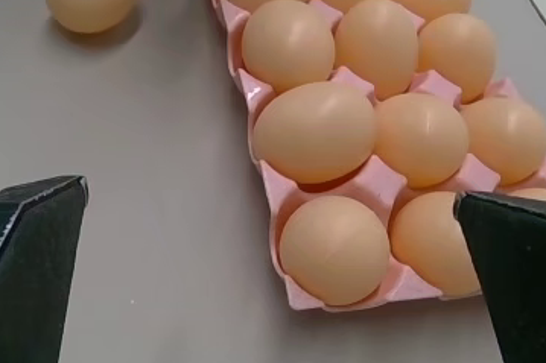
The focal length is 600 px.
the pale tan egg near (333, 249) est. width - 3.8cm
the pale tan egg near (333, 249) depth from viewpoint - 20.1cm
